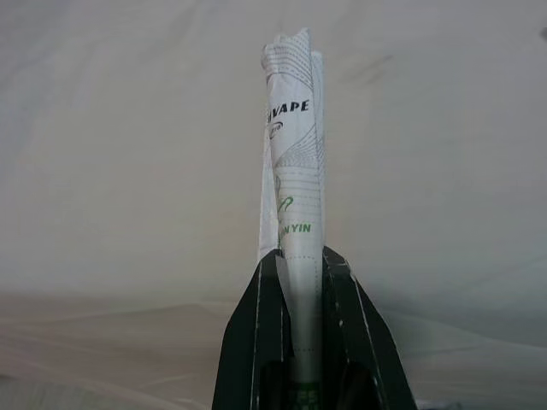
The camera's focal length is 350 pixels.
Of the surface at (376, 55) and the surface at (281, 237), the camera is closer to the surface at (281, 237).
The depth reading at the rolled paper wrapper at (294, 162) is 101 mm.
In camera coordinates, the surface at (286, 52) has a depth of 113 mm.
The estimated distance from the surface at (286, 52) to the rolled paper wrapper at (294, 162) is 40 mm.
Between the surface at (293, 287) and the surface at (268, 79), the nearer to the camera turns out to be the surface at (293, 287).
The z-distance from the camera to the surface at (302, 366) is 79 mm.
